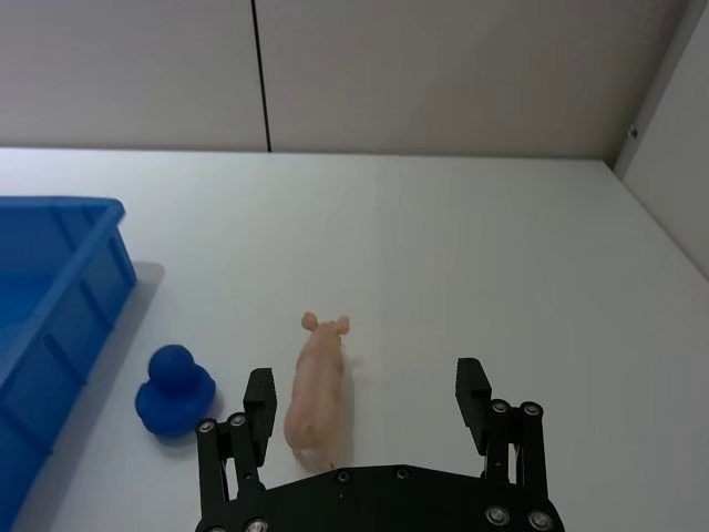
camera to the pig seen at (316, 388) distance pls
=> Around 24.4 centimetres
Point (535, 197) is how far from the camera?
=> Around 48.8 centimetres
the depth at point (133, 272)?
=> Around 35.8 centimetres
Depth estimate for point (366, 115), please.
=> Around 52.4 centimetres
Tell me the distance from the viewpoint to point (562, 40).
=> Around 46.5 centimetres
In this picture, how far from the camera is point (342, 68)?
=> Around 48.7 centimetres
Please report the distance between the lens and point (219, 362).
=> Around 30.8 centimetres
